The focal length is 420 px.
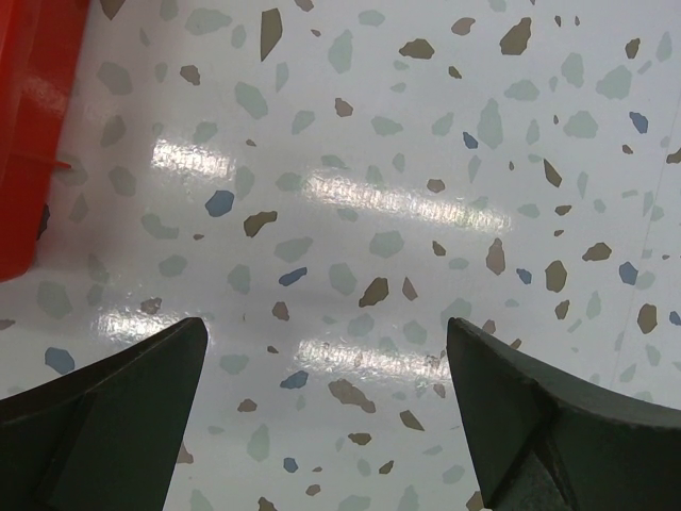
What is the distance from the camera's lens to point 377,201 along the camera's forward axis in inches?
8.92

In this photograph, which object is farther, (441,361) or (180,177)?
(441,361)

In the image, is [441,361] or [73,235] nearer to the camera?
[73,235]

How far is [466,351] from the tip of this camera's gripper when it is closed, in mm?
50

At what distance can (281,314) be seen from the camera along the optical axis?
224 millimetres

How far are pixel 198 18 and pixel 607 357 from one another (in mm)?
303

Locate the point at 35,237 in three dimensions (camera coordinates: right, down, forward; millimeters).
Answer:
(-149, -10, 196)

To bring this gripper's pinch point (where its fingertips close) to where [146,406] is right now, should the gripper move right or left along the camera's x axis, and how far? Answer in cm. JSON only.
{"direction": "left", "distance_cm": 4.2}

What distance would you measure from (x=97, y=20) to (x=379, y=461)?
0.275 metres

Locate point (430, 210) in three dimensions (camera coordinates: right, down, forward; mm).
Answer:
(46, -27, 232)

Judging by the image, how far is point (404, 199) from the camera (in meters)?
0.229

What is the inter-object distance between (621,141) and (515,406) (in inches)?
8.87

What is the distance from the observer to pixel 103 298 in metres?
0.210

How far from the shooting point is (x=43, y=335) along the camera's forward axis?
20.7cm

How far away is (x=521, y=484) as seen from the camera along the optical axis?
0.087m

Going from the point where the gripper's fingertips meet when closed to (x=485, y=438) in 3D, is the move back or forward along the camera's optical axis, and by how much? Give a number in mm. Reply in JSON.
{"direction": "back", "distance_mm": 40}

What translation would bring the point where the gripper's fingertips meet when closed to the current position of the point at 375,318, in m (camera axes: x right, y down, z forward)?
(0.024, 0.009, 0.084)

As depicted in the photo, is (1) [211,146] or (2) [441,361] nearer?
(1) [211,146]

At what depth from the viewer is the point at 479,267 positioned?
0.783 feet

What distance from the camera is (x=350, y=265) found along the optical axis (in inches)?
8.95

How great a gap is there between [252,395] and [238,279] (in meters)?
0.064

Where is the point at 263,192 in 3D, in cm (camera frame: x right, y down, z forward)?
(-4.4, -3.5, 21.7)

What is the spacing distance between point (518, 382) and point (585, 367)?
8.05 inches

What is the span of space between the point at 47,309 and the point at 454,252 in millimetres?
216

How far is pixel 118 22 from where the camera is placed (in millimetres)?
200
